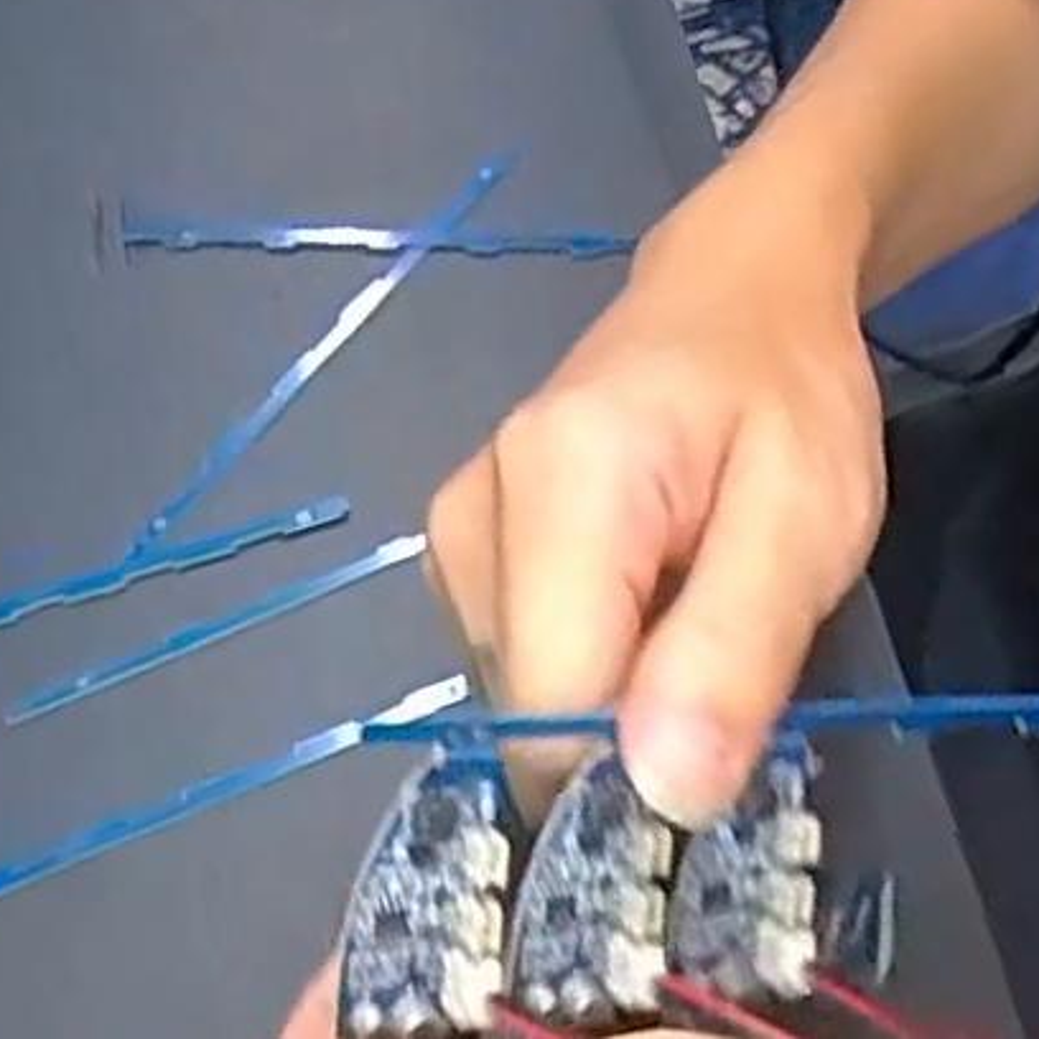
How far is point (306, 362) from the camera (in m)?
0.386
